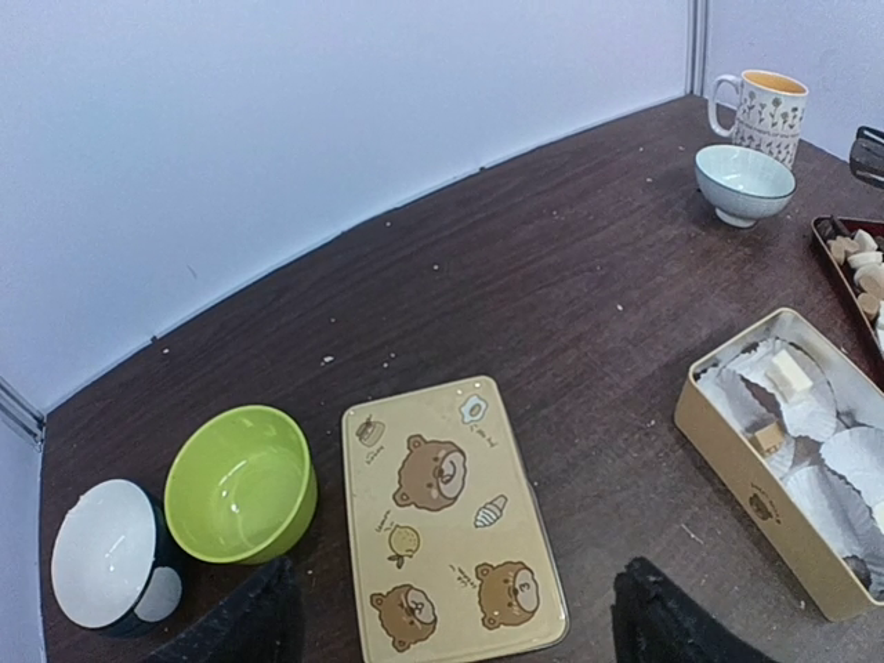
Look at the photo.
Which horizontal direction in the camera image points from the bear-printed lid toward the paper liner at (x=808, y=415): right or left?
right
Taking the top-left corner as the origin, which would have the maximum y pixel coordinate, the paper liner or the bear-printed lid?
the bear-printed lid
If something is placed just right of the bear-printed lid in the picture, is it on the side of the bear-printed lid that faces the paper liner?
yes
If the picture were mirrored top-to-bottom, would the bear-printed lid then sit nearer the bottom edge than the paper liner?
no
